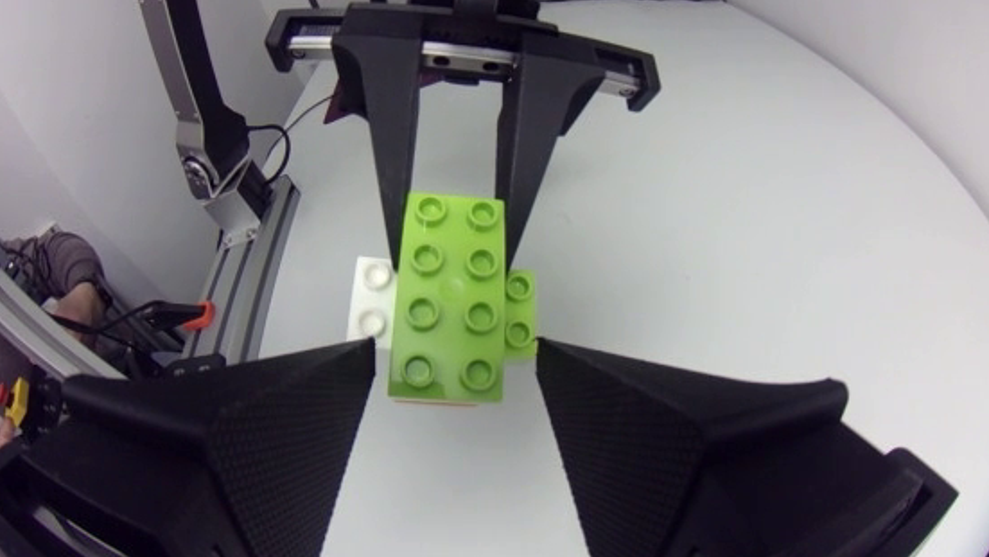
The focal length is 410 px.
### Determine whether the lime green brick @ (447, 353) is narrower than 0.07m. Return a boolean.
true

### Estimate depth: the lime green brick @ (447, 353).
0.107m

